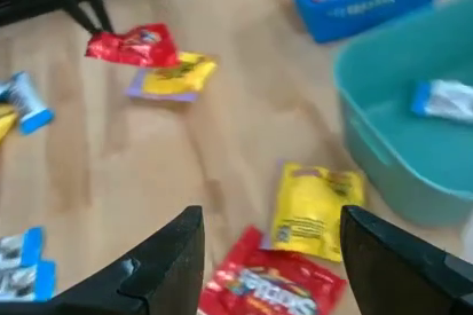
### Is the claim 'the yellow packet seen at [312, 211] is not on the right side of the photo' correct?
no

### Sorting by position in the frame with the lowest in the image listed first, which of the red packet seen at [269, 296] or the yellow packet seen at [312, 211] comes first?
the red packet

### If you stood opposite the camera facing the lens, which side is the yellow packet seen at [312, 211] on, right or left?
left

